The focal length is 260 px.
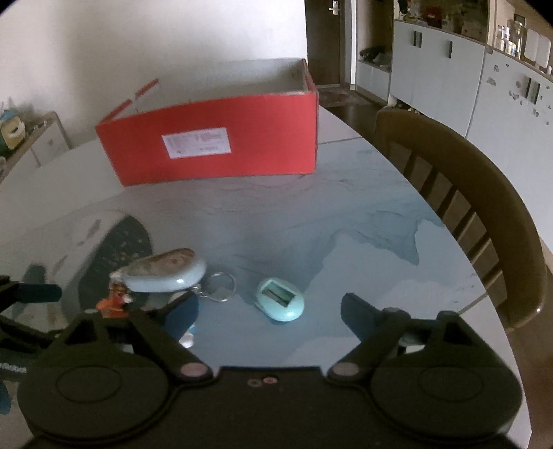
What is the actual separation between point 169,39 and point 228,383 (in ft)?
3.988

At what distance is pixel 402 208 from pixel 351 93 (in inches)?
109.10

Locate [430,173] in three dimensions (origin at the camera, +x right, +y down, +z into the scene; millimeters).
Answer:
(283, -110, 386)

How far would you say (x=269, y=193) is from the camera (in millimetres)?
284

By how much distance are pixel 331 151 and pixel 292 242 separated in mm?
167

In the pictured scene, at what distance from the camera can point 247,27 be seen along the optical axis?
2.785ft

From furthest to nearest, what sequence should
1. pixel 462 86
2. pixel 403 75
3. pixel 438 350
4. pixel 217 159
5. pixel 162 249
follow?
pixel 403 75
pixel 462 86
pixel 217 159
pixel 162 249
pixel 438 350

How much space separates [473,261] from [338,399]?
38.6 cm

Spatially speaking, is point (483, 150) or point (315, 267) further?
point (483, 150)

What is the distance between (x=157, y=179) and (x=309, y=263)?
231 millimetres

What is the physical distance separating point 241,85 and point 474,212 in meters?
0.437

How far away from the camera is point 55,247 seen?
0.854ft

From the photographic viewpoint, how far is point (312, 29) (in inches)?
79.92

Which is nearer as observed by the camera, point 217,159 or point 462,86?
point 217,159

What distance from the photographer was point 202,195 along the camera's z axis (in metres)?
0.292

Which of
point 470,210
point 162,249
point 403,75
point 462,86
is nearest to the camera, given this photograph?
point 162,249

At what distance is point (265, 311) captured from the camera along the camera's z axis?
181 millimetres

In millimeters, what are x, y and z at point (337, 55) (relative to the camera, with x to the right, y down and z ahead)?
(746, -2030, 2318)

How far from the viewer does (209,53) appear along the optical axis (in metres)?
0.897

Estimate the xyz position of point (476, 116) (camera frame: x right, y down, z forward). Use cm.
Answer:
(136.4, -79.1, 116.1)

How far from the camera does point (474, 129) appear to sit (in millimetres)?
1230

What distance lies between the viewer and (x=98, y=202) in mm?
311

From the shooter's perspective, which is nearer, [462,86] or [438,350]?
[438,350]
